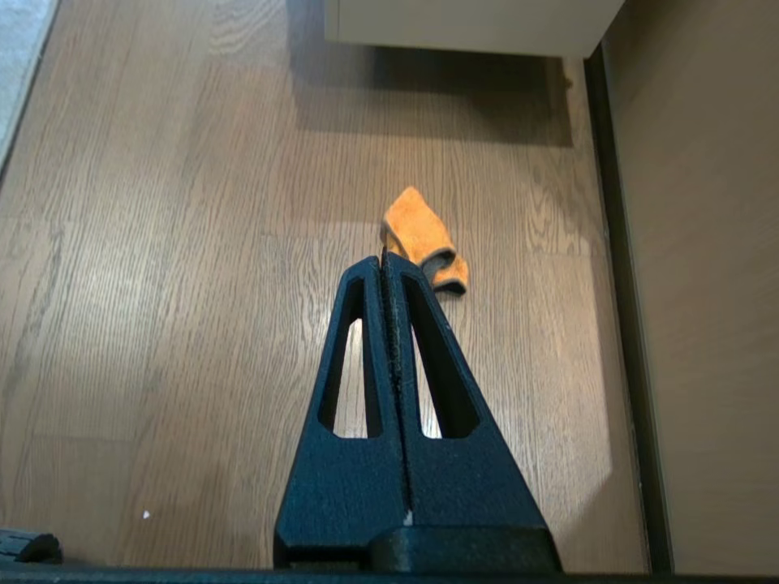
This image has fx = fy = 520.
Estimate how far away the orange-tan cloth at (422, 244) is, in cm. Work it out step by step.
Actual span ~ 15.7 cm
Edge pixels: (392, 205), (459, 293)
Apparent span = sqrt((459 - 392)**2 + (293 - 205)**2) = 111 px
Distance = focal length * actual span / apparent span = 520 * 15.7 / 111 = 73.5 cm
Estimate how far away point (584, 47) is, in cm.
72.0
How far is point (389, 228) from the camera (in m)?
0.733
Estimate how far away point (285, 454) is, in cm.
64.8
